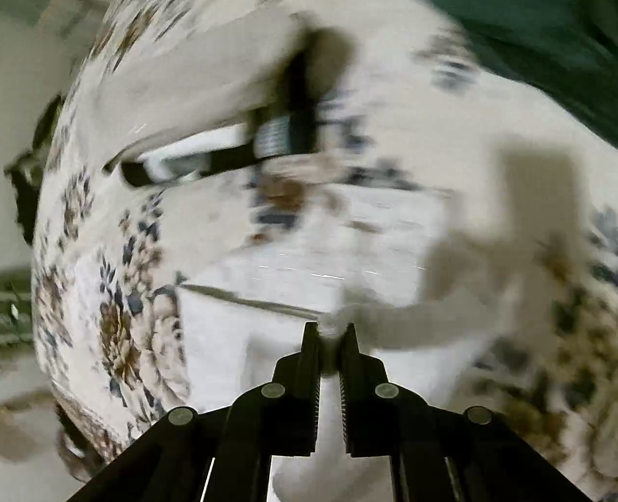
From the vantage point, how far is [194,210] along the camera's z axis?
11.76 inches

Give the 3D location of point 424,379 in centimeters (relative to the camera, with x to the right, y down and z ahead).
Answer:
(8.3, 9.3, 19.2)

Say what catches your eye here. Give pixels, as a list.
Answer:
- white label [282,138]

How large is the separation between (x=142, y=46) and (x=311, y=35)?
1.248ft

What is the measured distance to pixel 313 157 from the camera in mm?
244

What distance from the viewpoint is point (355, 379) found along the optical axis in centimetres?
8.4

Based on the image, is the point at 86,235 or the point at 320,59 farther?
the point at 86,235

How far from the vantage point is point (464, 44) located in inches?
7.54

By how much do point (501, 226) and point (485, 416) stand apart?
16.3 centimetres

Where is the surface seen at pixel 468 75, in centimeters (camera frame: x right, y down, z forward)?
(13.0, -14.8, 19.2)

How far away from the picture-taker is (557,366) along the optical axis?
15.2cm

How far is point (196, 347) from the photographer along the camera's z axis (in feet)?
0.93

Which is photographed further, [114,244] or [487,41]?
[114,244]

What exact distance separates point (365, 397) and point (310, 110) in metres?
0.24

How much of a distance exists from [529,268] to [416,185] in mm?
105

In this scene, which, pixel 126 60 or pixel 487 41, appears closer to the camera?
pixel 487 41

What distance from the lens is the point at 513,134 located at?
0.583 ft

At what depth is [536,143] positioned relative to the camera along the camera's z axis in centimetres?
17.0
